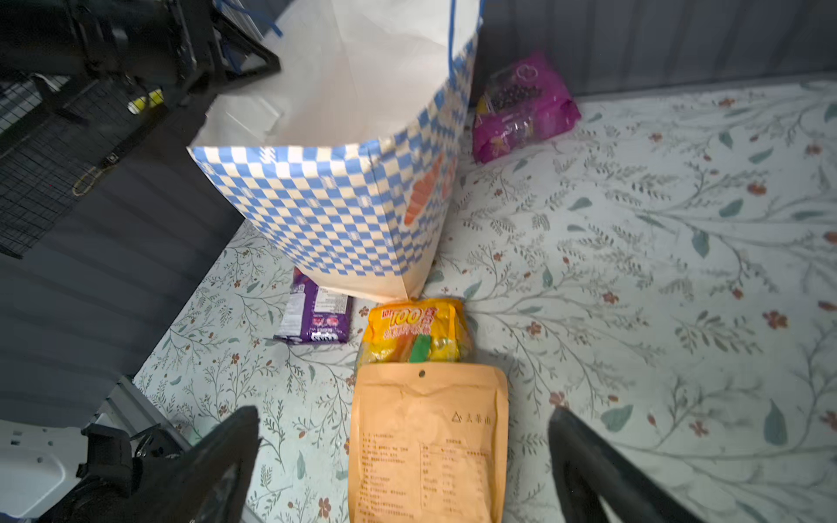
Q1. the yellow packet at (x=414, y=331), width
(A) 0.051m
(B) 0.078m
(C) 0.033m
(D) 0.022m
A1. (B) 0.078m

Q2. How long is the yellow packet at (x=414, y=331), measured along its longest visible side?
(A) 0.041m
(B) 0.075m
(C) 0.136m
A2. (C) 0.136m

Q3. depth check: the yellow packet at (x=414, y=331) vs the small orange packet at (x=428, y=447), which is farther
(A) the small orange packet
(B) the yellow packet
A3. (B) the yellow packet

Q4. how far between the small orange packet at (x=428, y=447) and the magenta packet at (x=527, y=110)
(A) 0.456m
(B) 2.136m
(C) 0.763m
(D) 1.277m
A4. (A) 0.456m

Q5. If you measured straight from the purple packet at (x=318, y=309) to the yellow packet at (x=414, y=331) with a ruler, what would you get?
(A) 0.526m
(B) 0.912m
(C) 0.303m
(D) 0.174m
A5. (D) 0.174m

